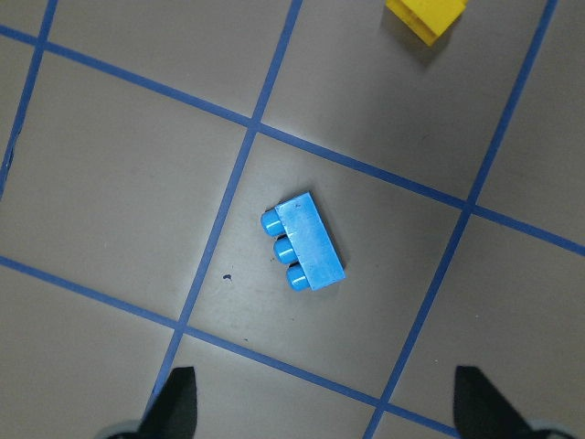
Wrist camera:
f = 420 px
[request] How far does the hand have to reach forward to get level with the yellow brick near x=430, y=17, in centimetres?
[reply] Roughly 26.4 centimetres.
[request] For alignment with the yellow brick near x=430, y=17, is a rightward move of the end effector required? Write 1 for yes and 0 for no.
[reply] 1
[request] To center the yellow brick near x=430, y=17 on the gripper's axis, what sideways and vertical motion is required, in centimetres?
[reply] It's 11.2 centimetres to the right and 22.0 centimetres up.
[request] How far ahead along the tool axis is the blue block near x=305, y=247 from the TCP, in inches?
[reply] Still 10.5 inches.
